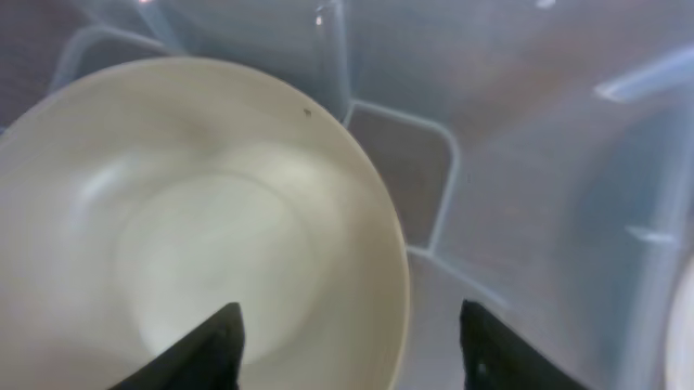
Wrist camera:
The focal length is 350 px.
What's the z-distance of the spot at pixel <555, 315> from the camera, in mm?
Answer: 204
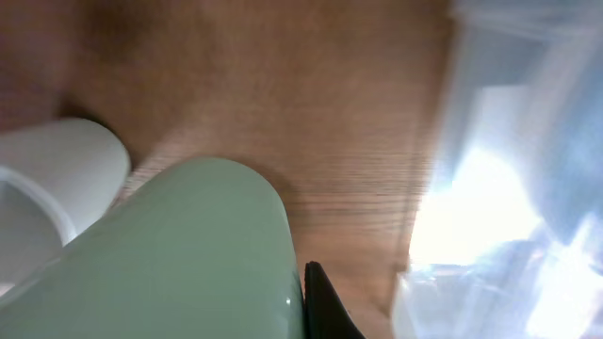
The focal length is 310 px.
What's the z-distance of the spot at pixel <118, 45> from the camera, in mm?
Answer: 176
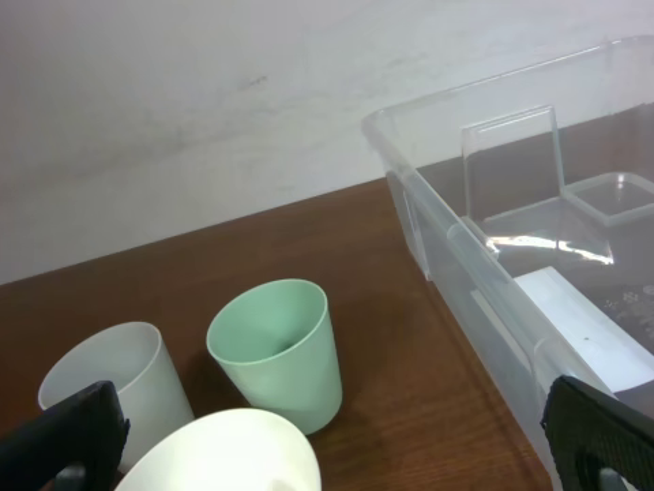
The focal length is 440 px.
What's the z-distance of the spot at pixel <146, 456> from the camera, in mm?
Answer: 255
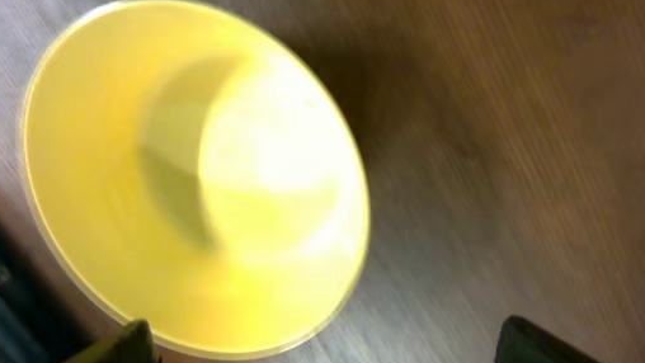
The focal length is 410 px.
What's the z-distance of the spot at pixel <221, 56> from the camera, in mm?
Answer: 157
